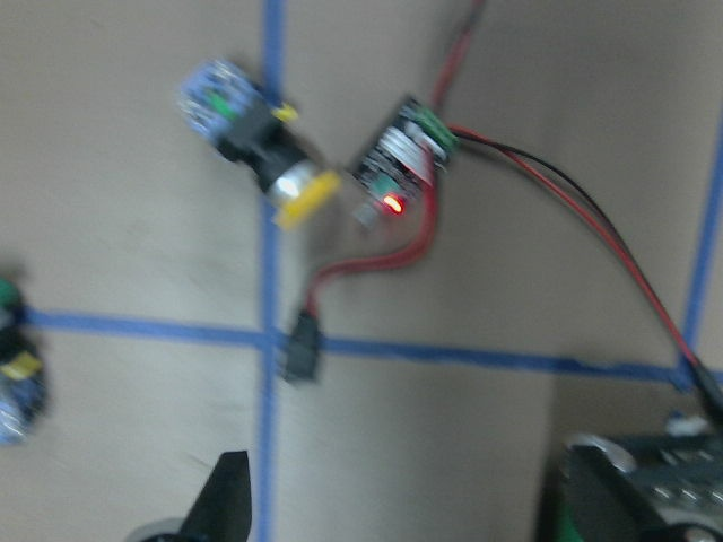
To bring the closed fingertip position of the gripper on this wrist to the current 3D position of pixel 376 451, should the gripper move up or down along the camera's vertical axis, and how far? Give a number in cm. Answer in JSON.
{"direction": "down", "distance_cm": 4.6}

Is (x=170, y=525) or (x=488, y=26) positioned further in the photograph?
(x=170, y=525)

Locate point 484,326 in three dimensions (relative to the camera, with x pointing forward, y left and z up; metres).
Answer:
(0.291, -0.066, -0.030)

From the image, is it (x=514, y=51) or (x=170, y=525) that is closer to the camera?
(x=514, y=51)

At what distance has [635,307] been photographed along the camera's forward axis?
289mm

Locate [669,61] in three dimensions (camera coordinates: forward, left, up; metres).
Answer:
(0.265, -0.155, 0.108)

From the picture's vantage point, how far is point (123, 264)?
286mm

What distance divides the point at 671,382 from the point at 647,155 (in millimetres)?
128

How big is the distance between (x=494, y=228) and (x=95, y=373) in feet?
0.777

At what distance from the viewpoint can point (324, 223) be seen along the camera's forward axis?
28.0 centimetres

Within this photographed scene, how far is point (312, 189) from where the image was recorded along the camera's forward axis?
0.273 meters

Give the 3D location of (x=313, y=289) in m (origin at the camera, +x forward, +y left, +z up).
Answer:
(0.288, 0.028, -0.009)

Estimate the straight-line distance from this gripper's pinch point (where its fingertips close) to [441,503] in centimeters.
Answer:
17.3

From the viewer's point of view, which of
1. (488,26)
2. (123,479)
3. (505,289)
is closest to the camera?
(488,26)

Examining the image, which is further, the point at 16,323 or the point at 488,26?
the point at 16,323

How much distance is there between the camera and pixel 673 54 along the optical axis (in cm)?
26.5

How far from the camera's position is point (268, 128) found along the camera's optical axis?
0.265m

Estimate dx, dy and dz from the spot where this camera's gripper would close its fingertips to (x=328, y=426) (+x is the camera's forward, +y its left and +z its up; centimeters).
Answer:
(14.2, 3.3, -3.1)

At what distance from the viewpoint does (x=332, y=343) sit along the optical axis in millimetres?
294

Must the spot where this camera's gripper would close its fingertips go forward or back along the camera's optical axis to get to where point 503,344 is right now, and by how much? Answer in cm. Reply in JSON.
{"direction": "forward", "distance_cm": 13.3}

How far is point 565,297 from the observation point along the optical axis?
0.941 feet

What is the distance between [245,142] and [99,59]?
0.087 meters

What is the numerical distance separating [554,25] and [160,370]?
0.915 feet

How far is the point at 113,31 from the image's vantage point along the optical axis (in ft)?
0.867

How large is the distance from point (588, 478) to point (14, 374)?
0.984 ft

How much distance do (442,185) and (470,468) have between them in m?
0.164

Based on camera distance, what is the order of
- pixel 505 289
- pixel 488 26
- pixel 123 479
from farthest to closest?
pixel 123 479 > pixel 505 289 > pixel 488 26
